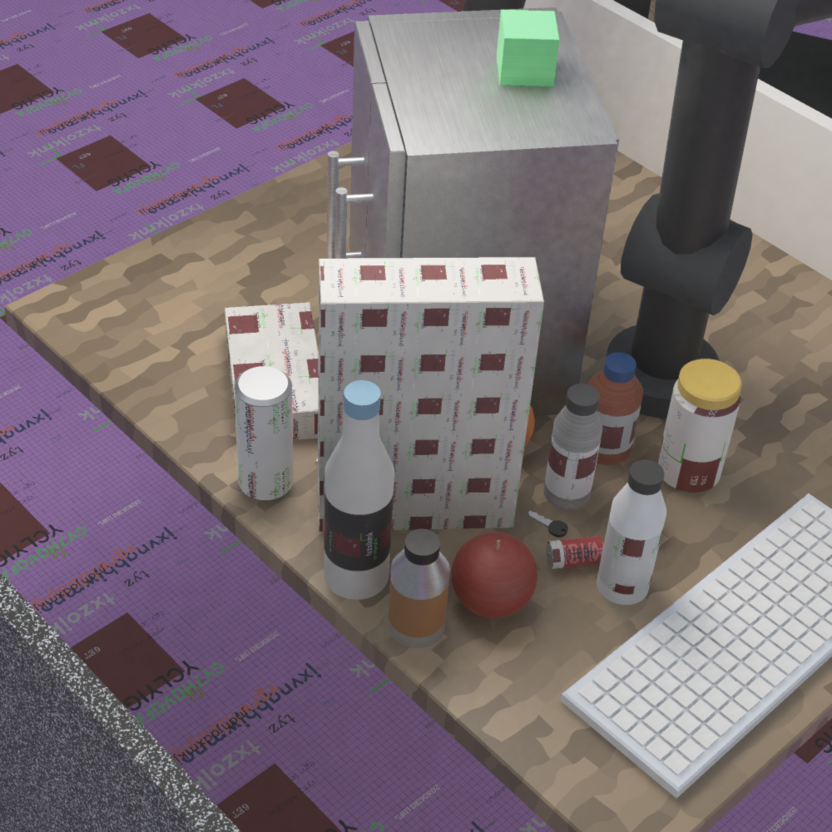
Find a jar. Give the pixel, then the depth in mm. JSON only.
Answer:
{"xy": [700, 425], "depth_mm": 1471}

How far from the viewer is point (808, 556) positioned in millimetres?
1466

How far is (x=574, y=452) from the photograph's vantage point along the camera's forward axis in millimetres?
1462

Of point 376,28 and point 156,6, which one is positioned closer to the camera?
point 376,28

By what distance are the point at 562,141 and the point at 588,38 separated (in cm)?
57.4

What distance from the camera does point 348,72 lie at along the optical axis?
10.479 ft

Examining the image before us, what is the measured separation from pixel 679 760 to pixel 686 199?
0.51 metres

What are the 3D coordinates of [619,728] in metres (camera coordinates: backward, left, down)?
(-1.321, -0.172, 0.264)

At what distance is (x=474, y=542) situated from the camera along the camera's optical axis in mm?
1393

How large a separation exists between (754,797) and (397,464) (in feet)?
2.83

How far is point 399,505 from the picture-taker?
4.799 ft

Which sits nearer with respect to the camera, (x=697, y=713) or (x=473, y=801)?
(x=697, y=713)

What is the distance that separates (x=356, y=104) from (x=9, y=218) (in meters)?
1.42

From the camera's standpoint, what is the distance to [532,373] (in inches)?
53.40

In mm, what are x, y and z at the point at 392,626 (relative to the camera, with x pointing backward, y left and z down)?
(-1388, 21, 187)

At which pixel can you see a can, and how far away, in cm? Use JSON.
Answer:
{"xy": [264, 433], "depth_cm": 143.7}

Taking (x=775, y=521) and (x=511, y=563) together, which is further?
(x=775, y=521)

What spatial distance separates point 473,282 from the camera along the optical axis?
1313 millimetres

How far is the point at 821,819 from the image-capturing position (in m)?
1.99
